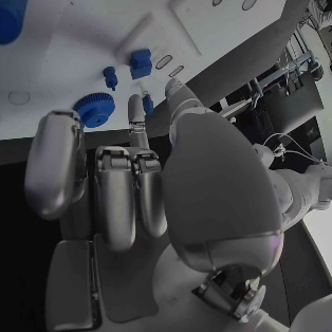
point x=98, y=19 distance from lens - 2.9 inches.
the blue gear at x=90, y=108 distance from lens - 6.3 inches.
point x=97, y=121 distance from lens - 7.3 inches.
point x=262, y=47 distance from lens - 9.4 inches.
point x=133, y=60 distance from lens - 4.6 inches.
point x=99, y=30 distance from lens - 3.3 inches.
